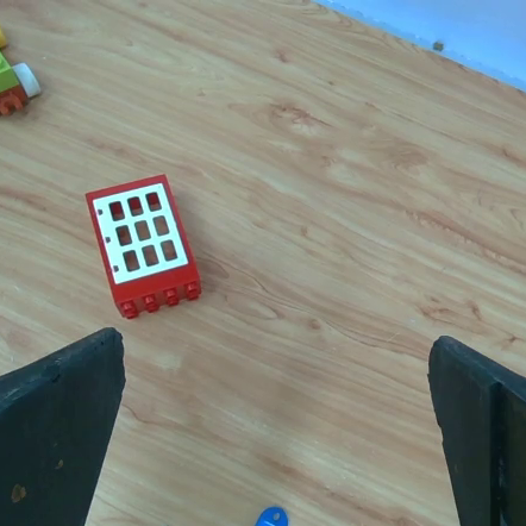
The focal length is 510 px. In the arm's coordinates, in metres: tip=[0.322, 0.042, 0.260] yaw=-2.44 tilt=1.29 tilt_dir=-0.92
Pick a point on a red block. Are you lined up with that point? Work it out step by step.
Red block: at (151, 273)
Spot straight below the gripper: (238, 438)
Offset right in the picture ≈ -0.070 m
Offset up in the picture ≈ 0.113 m
Picture right, in the arm's axes = (cos(yaw), sin(yaw)) = (cos(-2.44), sin(-2.44)) = (-0.764, -0.645)
Picture up, in the arm's axes = (-sin(yaw), cos(yaw)) = (0.645, -0.764)
Move = offset right · picture right + offset up · picture up = -0.070 · (-0.764, -0.645) + 0.113 · (0.645, -0.764) = (0.126, -0.041) m
Target = tip + move = (0.322, 0.042) + (0.126, -0.041) = (0.448, 0.001) m
Distance to move = √(0.126² + (-0.041)²) = 0.133 m
Lined up (within 0.02 m)? 0.133 ≥ 0.02, so no
